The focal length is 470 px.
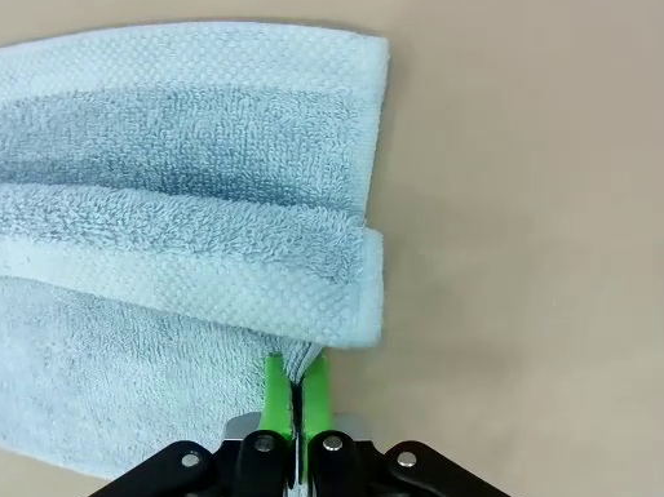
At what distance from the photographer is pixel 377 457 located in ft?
0.322

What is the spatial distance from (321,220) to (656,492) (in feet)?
0.774

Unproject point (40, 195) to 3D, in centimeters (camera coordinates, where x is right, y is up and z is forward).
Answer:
(-8.6, 1.6, 11.9)

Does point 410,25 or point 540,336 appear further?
point 540,336

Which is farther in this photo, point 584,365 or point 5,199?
point 584,365

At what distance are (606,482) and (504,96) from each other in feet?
0.607

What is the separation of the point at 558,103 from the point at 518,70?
0.015 meters

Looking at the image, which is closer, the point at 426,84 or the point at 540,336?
the point at 426,84

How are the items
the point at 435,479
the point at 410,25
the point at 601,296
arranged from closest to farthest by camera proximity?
the point at 435,479 < the point at 410,25 < the point at 601,296

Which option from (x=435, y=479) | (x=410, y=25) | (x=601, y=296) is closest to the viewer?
(x=435, y=479)

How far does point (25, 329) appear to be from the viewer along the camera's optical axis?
141mm

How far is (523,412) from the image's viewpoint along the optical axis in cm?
15.9

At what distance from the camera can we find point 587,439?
165 millimetres

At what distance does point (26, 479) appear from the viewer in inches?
8.16

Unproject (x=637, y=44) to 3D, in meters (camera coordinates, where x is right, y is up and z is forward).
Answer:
(0.090, 0.058, 0.106)

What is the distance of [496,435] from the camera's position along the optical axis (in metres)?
0.164

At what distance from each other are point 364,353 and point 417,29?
0.100 meters

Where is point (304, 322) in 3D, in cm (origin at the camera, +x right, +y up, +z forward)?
(-0.7, -1.8, 11.4)

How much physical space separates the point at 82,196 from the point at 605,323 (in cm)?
17.1

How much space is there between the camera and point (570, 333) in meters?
0.144

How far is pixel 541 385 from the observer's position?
0.154 m

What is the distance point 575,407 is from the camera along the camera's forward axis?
0.517 feet

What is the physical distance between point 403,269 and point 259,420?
6.1cm
